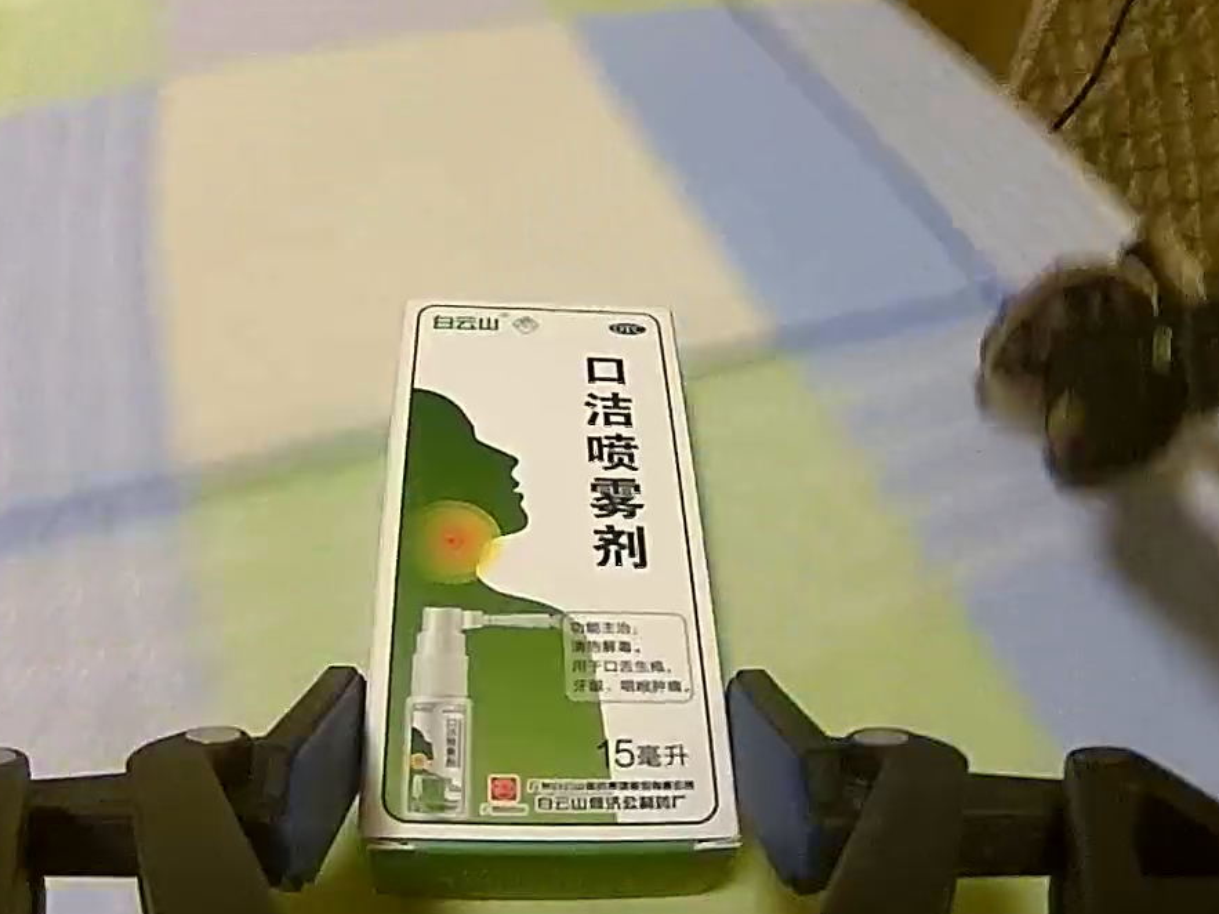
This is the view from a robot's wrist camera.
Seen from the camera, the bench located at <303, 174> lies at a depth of 284 millimetres.
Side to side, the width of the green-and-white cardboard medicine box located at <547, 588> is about 54 millimetres.
